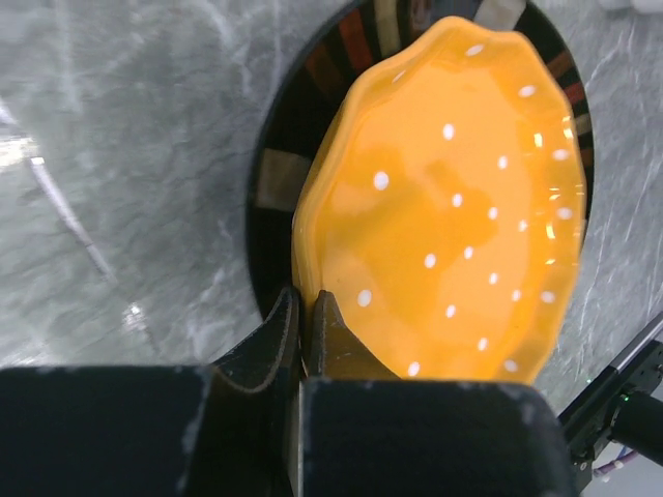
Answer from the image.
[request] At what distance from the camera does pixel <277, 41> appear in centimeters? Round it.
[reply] 19 cm.
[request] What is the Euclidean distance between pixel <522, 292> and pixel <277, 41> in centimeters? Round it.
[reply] 19 cm.
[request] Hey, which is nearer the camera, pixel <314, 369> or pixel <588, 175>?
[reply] Pixel <314, 369>.
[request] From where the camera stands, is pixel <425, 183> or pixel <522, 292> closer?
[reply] Pixel <425, 183>.
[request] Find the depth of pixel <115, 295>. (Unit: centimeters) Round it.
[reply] 18 cm.
